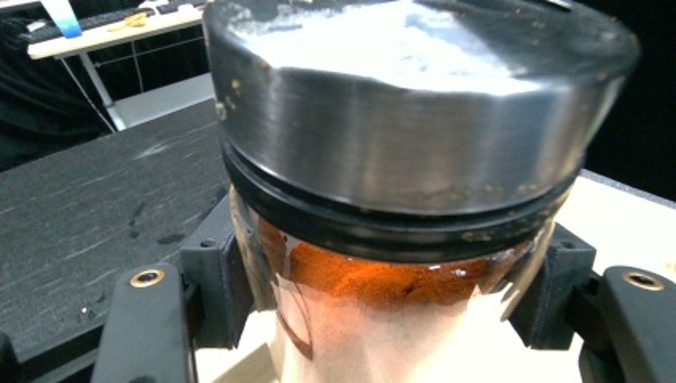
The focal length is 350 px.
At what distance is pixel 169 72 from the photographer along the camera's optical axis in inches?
70.91

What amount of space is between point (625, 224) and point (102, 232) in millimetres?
489

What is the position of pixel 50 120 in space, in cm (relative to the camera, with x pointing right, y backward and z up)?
(-133.3, -158.8, 33.0)

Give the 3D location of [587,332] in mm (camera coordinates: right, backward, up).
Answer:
(50, -69, -28)

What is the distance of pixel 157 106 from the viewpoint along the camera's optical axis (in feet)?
5.81

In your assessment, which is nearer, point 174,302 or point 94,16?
point 174,302

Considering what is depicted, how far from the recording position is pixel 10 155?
5.089ft

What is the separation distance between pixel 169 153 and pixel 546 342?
209 millimetres

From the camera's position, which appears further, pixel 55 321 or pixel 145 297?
pixel 55 321

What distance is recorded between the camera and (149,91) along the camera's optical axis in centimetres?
173.0

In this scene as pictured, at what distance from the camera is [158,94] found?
5.809 feet

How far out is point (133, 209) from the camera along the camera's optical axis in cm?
16.7

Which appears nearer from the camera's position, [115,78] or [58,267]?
[58,267]

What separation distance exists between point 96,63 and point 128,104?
0.685ft

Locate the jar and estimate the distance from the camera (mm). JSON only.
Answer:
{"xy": [399, 240], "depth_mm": 49}

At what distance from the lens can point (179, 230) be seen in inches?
5.94

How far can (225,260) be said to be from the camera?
0.07 meters

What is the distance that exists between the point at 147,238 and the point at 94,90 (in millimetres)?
1879
